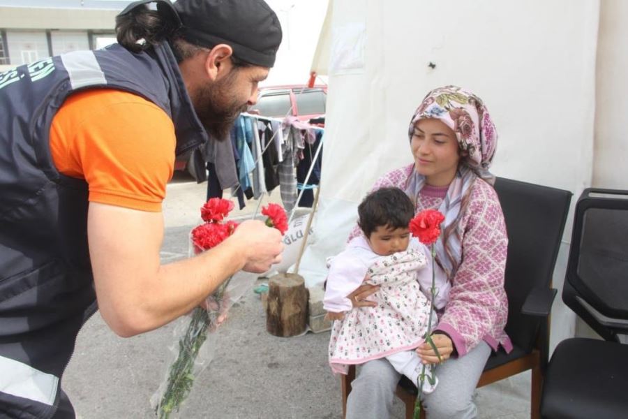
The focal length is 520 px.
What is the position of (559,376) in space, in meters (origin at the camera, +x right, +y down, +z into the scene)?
(0.95, 0.65, 2.00)

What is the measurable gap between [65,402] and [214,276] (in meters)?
0.62

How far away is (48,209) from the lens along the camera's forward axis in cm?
108

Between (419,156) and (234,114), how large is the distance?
118cm

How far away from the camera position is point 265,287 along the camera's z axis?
431 cm

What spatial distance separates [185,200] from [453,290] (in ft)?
20.8

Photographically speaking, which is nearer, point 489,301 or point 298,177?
point 489,301

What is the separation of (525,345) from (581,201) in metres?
0.69

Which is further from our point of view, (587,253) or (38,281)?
(587,253)

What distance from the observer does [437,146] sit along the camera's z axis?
2.30m

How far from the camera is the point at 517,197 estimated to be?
259 centimetres

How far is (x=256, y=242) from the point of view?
1264 mm

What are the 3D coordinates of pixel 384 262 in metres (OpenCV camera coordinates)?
(0.29, 0.21, 2.09)

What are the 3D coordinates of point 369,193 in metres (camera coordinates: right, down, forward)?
(0.24, -0.07, 2.23)

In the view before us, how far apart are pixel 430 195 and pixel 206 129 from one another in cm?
133

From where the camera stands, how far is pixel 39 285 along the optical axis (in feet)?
3.74

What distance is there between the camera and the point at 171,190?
8945 mm

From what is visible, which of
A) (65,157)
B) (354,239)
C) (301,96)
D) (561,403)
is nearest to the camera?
(65,157)

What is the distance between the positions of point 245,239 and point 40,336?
1.75 ft

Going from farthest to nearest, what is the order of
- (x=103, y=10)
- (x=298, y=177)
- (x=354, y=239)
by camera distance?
(x=103, y=10), (x=298, y=177), (x=354, y=239)

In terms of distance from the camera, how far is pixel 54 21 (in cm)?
2202

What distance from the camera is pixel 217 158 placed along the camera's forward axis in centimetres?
461
